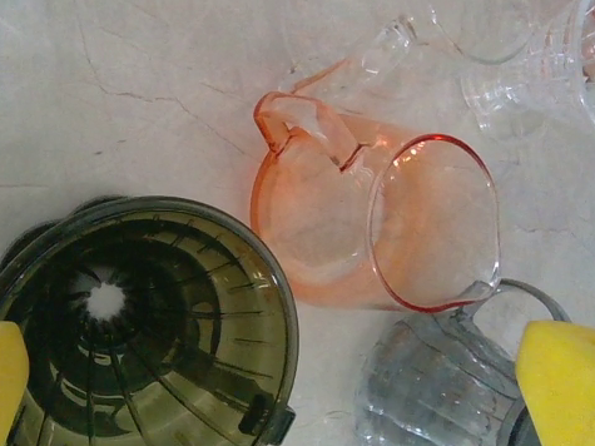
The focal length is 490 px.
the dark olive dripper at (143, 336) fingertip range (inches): 5.5
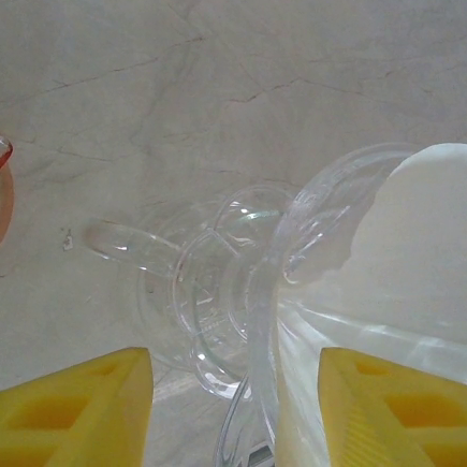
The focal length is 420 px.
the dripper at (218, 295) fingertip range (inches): 7.5
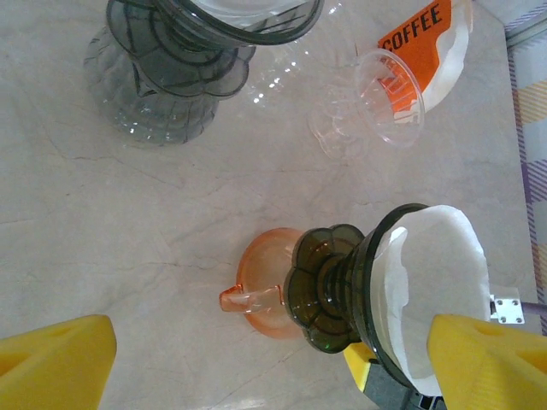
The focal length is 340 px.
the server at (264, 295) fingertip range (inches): 6.2
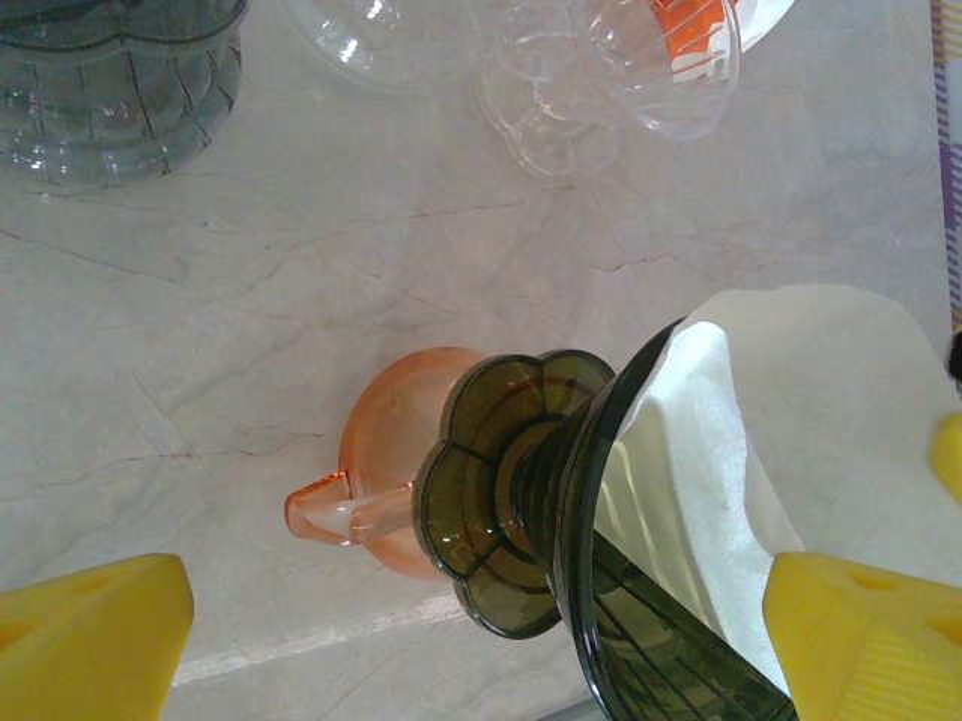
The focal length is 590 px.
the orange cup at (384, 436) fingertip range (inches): 6.4
